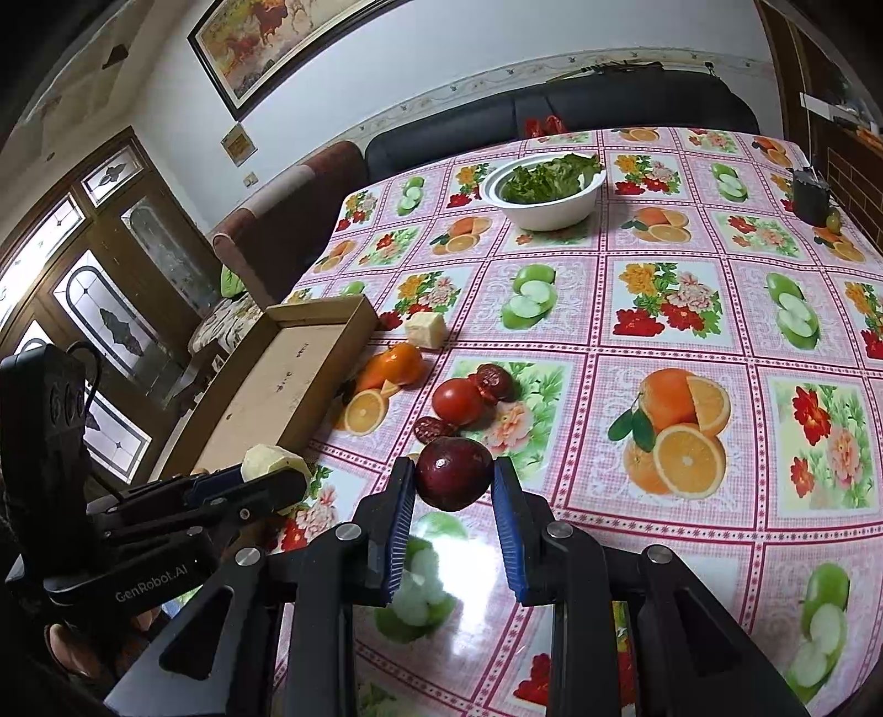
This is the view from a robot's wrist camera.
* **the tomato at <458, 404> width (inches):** 1.2
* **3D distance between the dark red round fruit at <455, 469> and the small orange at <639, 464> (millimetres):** 123
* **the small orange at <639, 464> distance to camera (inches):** 6.7
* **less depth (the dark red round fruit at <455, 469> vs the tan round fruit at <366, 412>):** dark red round fruit
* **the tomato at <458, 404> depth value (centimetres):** 22.3
